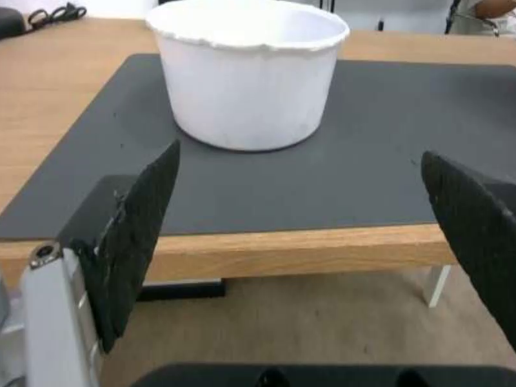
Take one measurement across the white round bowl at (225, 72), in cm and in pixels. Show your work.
Actual size ≈ 18.7 cm
Edge pixels: (163, 69), (331, 78)
Apparent size = √((331 - 163)² + (78 - 69)²) = 168 px
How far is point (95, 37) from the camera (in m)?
0.670
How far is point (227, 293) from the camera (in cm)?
122.3
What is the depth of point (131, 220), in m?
0.091
